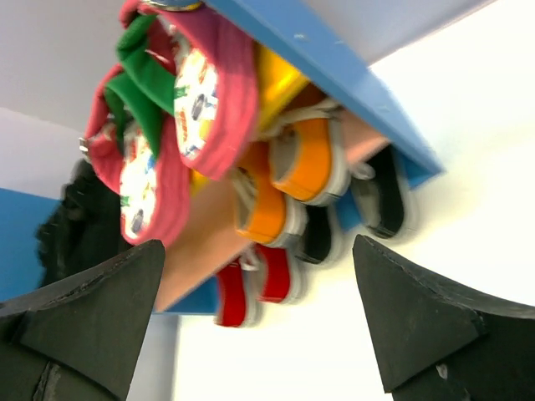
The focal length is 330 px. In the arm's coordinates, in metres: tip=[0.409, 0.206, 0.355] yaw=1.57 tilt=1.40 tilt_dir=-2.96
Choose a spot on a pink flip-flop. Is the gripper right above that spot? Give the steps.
Pink flip-flop: at (212, 104)
Where the gripper would land: (483, 310)
Error right in the image: about -0.057 m
Error up in the image: about 0.123 m
Image right, in the arm's axes = (cos(yaw), sin(yaw)) = (cos(1.57), sin(1.57)) = (0.001, 1.000)
Image up, in the arm's axes = (-sin(yaw), cos(yaw)) = (-1.000, 0.001)
Move = error right * image right + error up * image up = -0.057 * (0.001, 1.000) + 0.123 * (-1.000, 0.001) = (-0.123, -0.057) m
Goal = tip + move = (0.409, 0.206) + (-0.123, -0.057) = (0.286, 0.149) m
Distance to move = sqrt((-0.123)^2 + (-0.057)^2) = 0.136 m
Lined up (within 0.02 m)? 0.136 >= 0.02, so no
